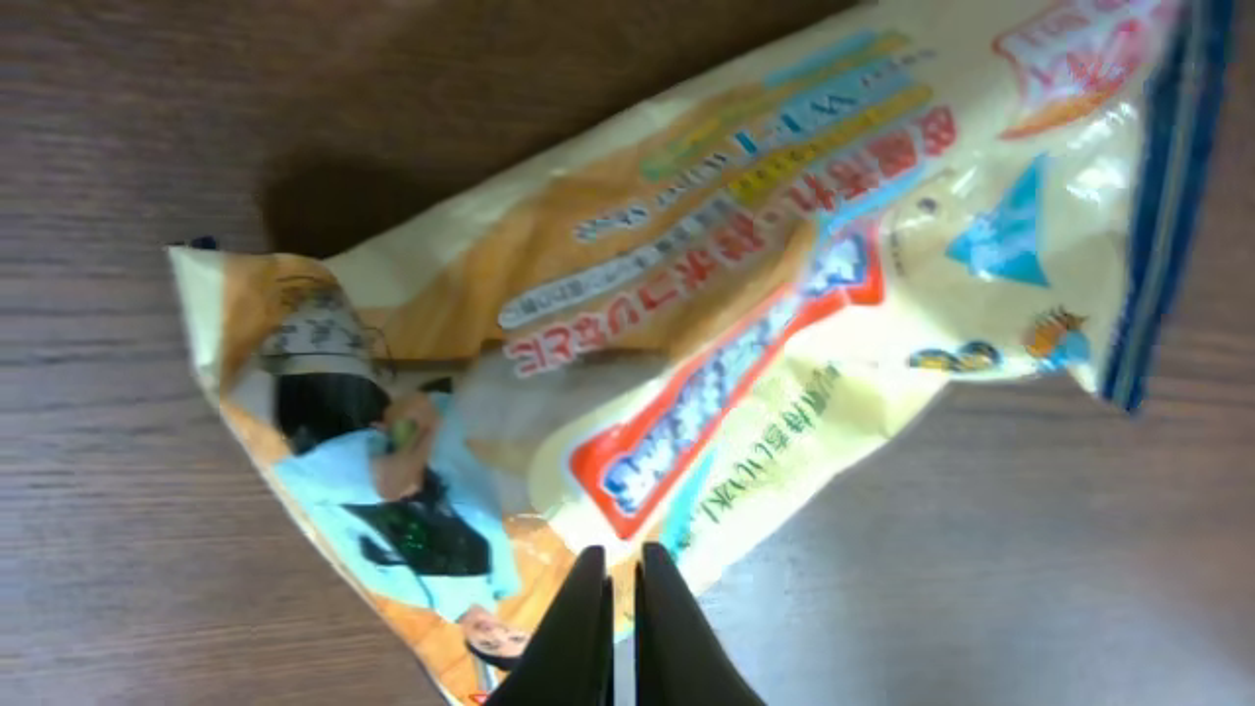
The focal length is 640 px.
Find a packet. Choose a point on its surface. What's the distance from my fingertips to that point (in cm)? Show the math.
Where the fingertips would meet: pixel (622, 578), depth ≈ 9.5 cm
Packet: pixel (595, 363), depth ≈ 11.1 cm
Forward = object depth − fingertip depth = 11.1 − 9.5 = 1.6 cm
Right of the fingertips ≈ -0.5 cm
Down from the fingertips ≈ -3.2 cm
Distance = √(forward² + right² + down²) = √(1.6² + (-0.5)² + (-3.2)²) = 3.6 cm
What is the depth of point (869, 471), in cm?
20.0
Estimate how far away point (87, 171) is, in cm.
11.4
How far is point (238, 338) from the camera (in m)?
0.096
